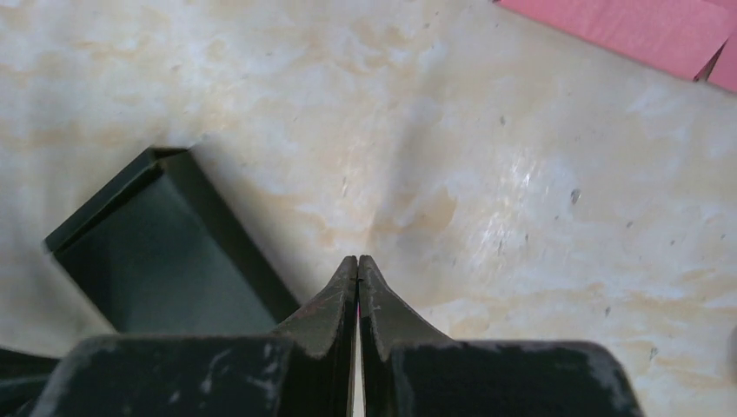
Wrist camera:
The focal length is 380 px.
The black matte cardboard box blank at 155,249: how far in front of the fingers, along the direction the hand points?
0.017 meters

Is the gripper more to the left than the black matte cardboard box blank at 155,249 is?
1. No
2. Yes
1. No

